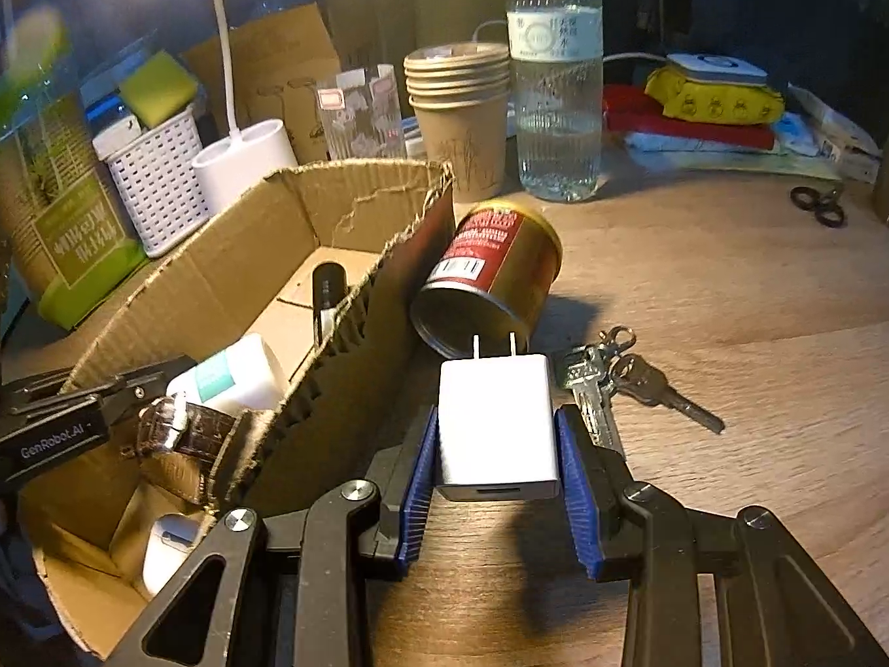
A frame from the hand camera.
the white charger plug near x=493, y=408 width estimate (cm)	3.3
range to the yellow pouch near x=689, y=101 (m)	0.301
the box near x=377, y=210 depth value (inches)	9.1
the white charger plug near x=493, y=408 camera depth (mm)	114
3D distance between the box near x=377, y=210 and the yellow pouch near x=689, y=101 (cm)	28.9
